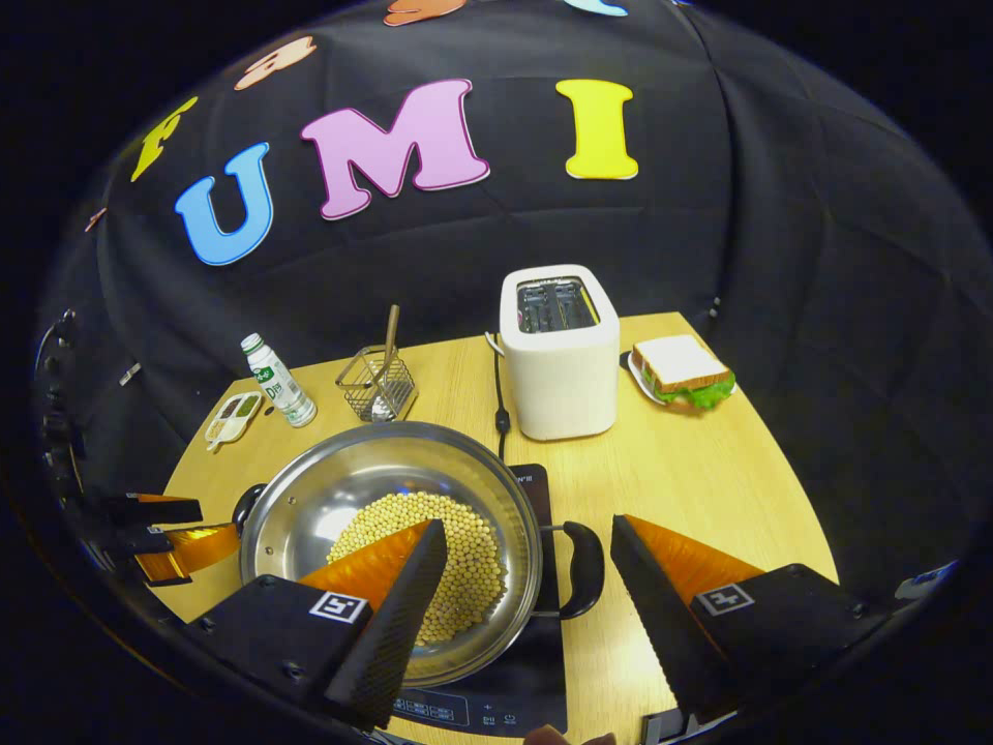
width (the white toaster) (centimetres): 11.1
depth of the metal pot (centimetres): 30.6
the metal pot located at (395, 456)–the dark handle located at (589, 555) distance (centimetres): 21.7
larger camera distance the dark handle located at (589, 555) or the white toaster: white toaster
